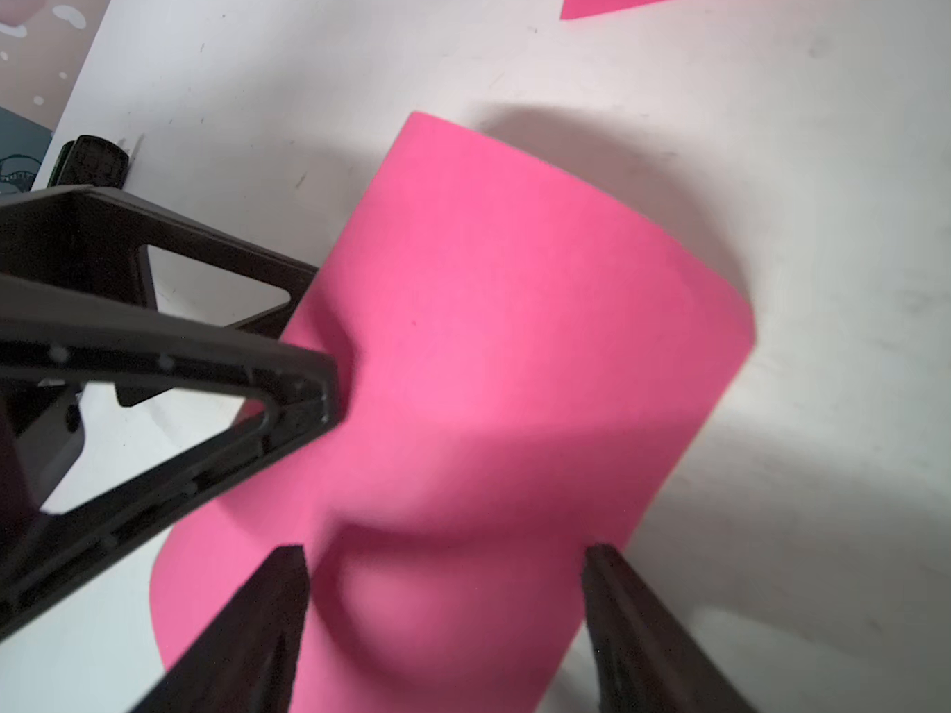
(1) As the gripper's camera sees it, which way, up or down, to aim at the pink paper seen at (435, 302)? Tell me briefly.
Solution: Looks like up.
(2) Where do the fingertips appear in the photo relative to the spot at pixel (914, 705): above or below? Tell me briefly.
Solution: The fingertips appear above the spot at pixel (914, 705) in the photo.
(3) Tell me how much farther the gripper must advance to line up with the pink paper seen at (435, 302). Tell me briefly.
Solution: 0.025 m ahead.
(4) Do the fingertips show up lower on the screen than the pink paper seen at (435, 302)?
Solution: Yes.
